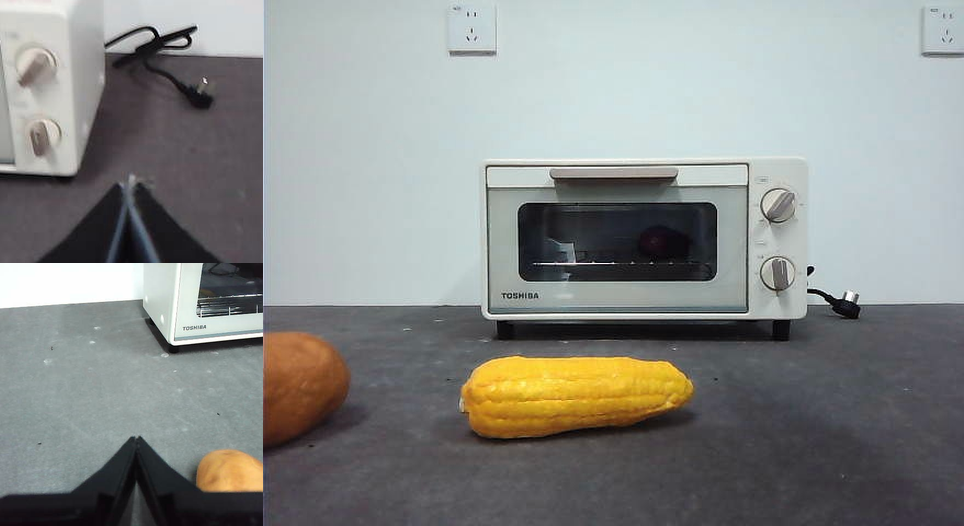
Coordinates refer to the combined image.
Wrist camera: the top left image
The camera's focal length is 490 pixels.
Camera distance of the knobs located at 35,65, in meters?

Around 0.427 meters.

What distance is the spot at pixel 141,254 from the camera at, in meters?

The camera is 0.103 meters from the spot at pixel 141,254.

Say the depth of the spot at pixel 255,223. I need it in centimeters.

I'd say 48.7 centimeters.

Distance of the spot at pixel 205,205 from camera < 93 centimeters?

yes

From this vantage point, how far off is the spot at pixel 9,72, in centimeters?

44.2 centimeters.

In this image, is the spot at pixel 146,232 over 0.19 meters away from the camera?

no

